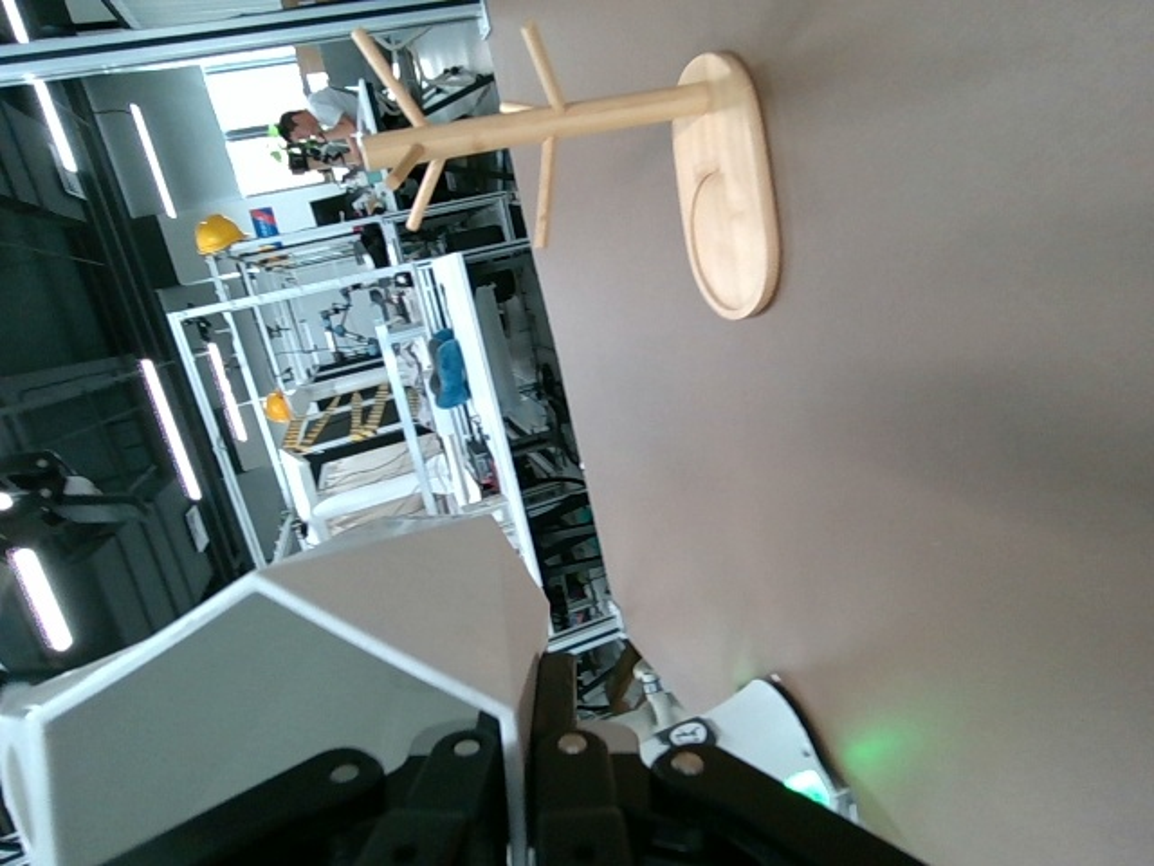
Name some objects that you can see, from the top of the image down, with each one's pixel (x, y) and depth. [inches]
wooden mug rack: [727, 201]; 23.3 in
blue cloth: [449, 365]; 109.3 in

